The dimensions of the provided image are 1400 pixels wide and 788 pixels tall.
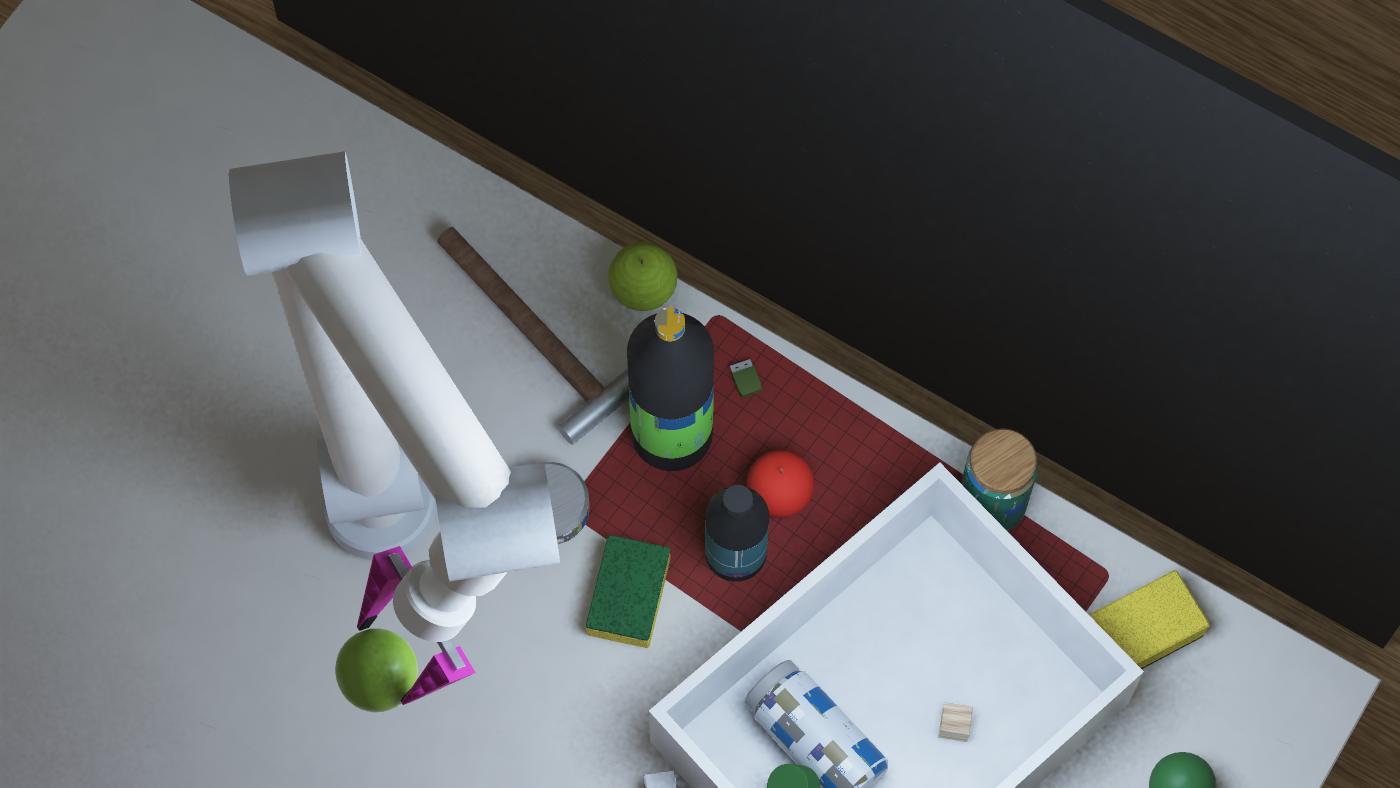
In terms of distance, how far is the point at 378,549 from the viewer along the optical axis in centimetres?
326.4

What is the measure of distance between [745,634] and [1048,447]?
0.97m

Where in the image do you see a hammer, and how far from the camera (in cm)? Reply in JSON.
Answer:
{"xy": [542, 341], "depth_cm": 336.0}

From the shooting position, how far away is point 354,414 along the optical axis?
116.46 inches

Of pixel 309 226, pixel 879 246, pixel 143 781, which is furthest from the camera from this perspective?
pixel 879 246

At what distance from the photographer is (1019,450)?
3195 mm

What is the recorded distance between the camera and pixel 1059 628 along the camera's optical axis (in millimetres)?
3212

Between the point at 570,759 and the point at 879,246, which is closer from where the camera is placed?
the point at 570,759

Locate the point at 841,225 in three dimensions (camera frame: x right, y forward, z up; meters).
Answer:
(0.172, 3.782, 0.205)

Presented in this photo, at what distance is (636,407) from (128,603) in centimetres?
58.1

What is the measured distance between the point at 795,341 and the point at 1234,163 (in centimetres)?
108.9

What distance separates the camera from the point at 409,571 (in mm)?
2789

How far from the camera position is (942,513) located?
10.740 ft

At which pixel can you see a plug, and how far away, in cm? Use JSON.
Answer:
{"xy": [746, 378], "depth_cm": 335.9}

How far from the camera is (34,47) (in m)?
3.52

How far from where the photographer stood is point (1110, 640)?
10.294ft

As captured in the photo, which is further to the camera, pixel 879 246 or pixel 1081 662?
pixel 879 246

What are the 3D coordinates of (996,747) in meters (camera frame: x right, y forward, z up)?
(0.307, 3.217, -0.366)

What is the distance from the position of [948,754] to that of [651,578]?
1.177 feet
